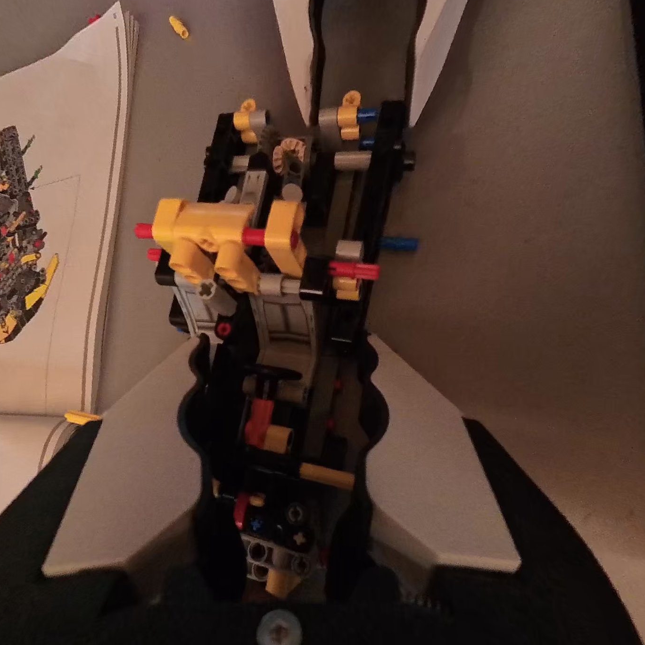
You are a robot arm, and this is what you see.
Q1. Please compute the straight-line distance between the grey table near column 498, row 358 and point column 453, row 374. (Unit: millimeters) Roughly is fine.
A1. roughly 17 millimetres

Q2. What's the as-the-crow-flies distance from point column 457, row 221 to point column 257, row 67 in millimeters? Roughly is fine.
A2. Just about 146 millimetres.

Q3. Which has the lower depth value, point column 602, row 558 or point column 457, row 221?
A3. Point column 602, row 558 is the nearer one.

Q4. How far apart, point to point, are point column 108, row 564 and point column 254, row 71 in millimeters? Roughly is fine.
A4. I get 246 millimetres.

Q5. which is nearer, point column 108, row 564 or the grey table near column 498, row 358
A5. Point column 108, row 564, I think.

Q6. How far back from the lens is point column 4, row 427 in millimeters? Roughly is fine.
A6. Depth: 170 millimetres.

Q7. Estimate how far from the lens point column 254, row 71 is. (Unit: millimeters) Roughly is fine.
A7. That's 227 millimetres.

